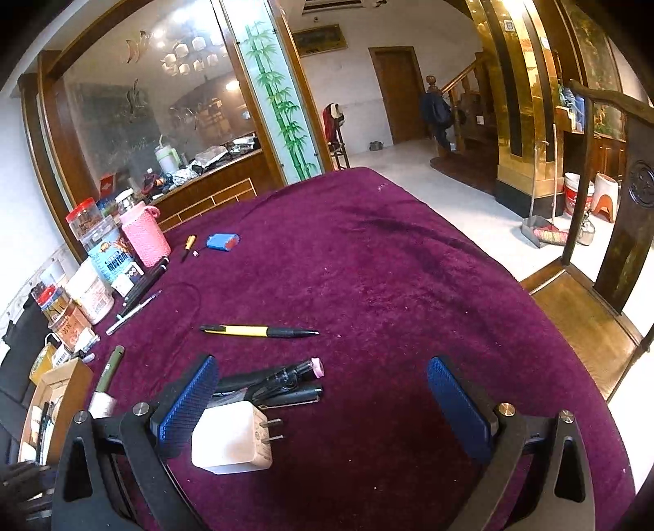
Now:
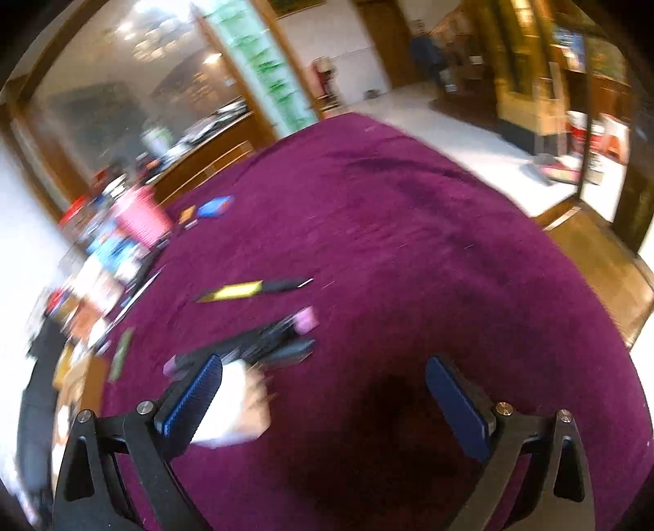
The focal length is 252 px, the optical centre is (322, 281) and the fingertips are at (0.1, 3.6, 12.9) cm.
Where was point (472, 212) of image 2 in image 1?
[472, 281]
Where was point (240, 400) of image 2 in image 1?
[245, 425]
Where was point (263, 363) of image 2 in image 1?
[272, 404]
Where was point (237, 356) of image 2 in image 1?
[247, 395]
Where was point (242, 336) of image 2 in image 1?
[250, 375]
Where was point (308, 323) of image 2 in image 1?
[318, 372]
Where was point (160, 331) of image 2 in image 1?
[158, 354]
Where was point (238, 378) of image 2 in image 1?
[245, 407]
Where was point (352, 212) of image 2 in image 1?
[363, 270]
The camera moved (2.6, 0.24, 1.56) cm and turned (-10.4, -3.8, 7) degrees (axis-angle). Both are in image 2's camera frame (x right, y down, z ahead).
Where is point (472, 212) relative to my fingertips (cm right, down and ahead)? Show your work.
In image 1: (472, 281)
Lens distortion: noticeable, but triangulation still works here
Corrected for the turn = (472, 281) rotated by (10.4, 3.8, -7) degrees = (495, 213)
Parallax in x = 495 - 472 = 23 px
Pixels from centre = 495 - 322 = 173 px
Depth = (focal length * move right - pixels from centre * move ahead) / parallax = (252 * 2.6 - 173 * 1.56) / 23 = (655.2 - 269.88) / 23 = 385.32 / 23 = 16.8 cm
Right of the camera ≈ 11.9 cm
Down from the camera ≈ -5.4 cm
Offset = (right, down, depth) - fingertips = (11.9, -5.4, 16.8) - (0.1, 3.6, 12.9) = (11.8, -9.0, 3.9) cm
Between the fingers? no
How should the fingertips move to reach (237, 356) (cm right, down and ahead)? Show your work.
In image 1: (247, 395)
Lens distortion: noticeable, but triangulation still works here
Corrected for the turn = (247, 395) rotated by (10.4, 3.8, -7) degrees = (280, 349)
Parallax in x = 280 - 237 = 43 px
Pixels from centre = 280 - 322 = -42 px
Depth = (focal length * move right - pixels from centre * move ahead) / parallax = (252 * 2.6 - (-42) * 1.56) / 43 = (655.2 - (-65.52)) / 43 = 720.72 / 43 = 16.8 cm
Right of the camera ≈ -6.1 cm
Down from the camera ≈ 5.4 cm
Offset = (right, down, depth) - fingertips = (-6.1, 5.4, 16.8) - (0.1, 3.6, 12.9) = (-6.2, 1.8, 3.9) cm
Between the fingers? no
